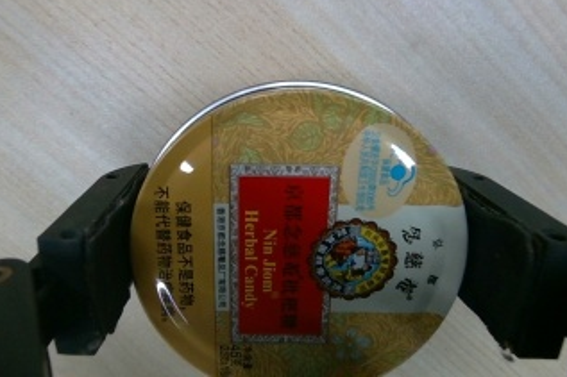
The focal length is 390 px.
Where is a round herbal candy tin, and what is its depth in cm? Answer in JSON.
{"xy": [299, 234], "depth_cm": 6.9}
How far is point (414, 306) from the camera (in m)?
0.072
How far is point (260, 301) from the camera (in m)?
0.071
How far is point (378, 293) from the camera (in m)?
0.071
